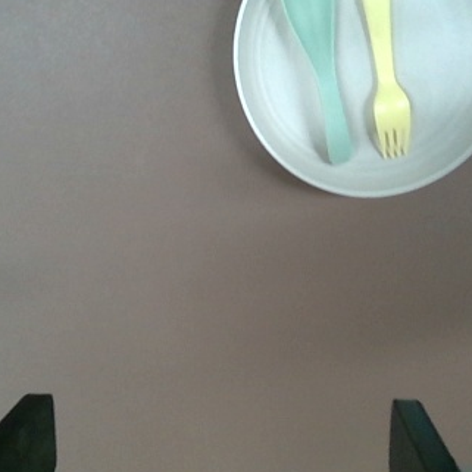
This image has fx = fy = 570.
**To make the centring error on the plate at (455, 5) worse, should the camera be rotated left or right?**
left

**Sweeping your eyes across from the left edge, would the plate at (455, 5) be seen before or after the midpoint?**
after

